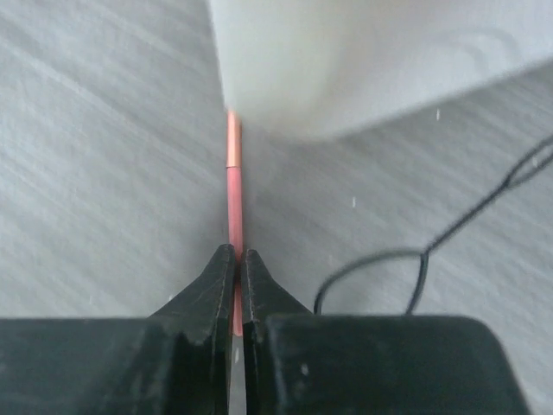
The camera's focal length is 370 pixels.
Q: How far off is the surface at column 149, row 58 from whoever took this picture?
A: It's roughly 0.160 meters from the lens.
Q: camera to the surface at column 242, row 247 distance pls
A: It's roughly 0.152 meters from the lens.
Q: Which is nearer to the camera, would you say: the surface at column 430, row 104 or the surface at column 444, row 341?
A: The surface at column 444, row 341 is in front.
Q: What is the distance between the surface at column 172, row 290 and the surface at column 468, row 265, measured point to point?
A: About 0.121 meters, straight-line.
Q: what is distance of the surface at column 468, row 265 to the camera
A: 0.158 meters, roughly.
